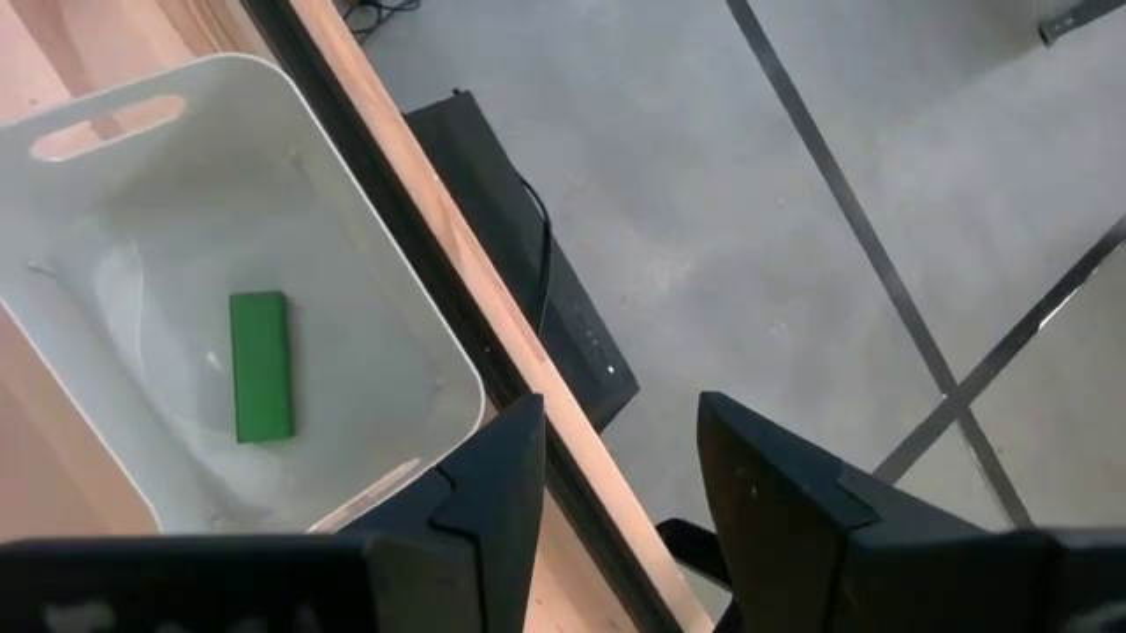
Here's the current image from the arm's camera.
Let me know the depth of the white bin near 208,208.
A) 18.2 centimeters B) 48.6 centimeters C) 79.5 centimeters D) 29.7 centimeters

D

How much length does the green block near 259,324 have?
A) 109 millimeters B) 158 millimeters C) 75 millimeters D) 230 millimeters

C

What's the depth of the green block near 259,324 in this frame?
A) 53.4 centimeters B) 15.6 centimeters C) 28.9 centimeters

C

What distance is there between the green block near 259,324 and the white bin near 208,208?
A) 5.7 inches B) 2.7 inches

B

